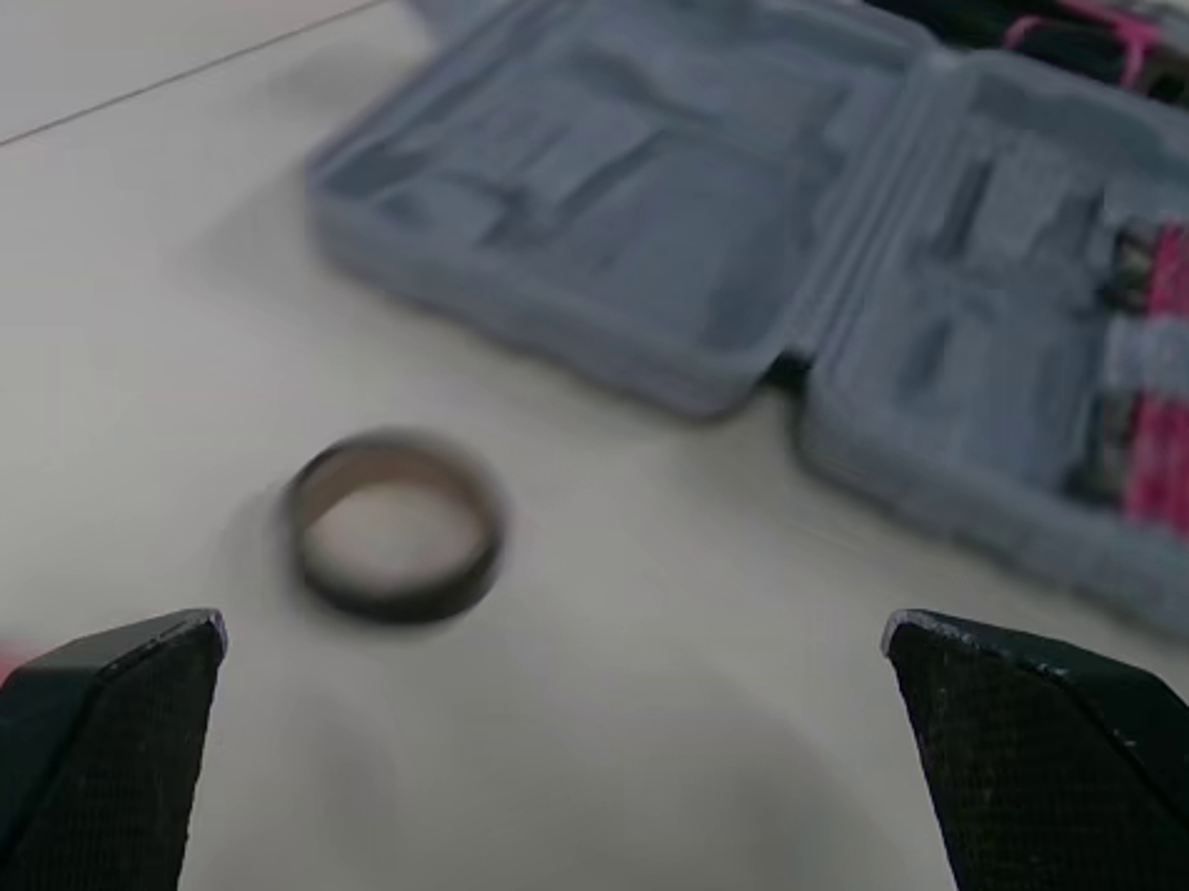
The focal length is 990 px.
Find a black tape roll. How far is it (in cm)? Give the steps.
Position in the image: (378, 457)
Edges: (288, 529), (503, 529)
Span in the image = 503 - 288 = 215 px
Physical span: about 4.2 cm
Distance from the camera = focal length * physical span / span in the image = 990 * 4.2 / 215 = 19.3 cm
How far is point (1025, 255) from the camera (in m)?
0.27
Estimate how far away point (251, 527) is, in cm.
19.2
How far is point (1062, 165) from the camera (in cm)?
29.7
